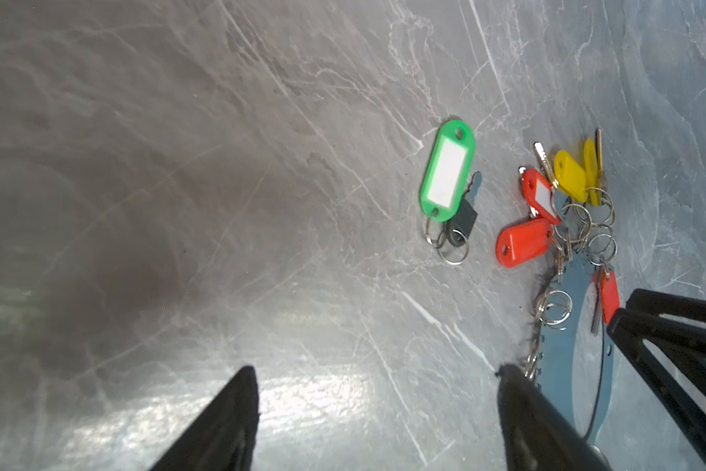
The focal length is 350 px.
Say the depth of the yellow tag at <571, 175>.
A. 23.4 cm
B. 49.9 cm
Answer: A
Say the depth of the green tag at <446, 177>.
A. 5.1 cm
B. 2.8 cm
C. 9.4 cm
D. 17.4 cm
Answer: D
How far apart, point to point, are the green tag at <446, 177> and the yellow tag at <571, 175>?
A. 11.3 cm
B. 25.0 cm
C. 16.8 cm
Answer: A
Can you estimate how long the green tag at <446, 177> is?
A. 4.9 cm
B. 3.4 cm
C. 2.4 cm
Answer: A
